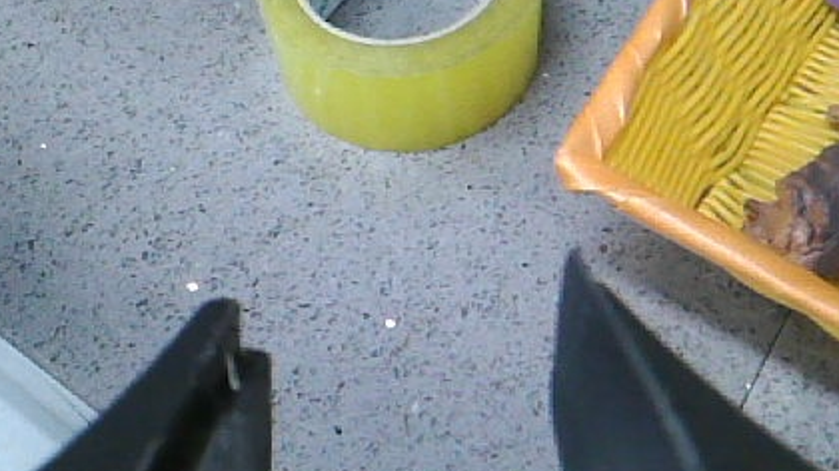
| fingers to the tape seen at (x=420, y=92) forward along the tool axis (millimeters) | 232 |
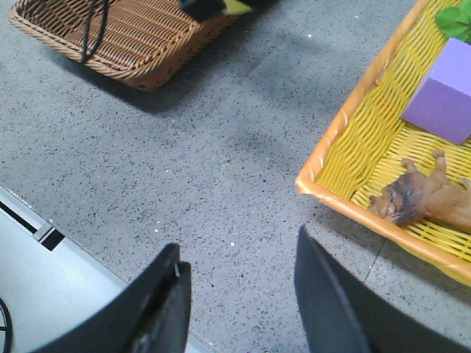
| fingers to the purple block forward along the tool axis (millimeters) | 232 |
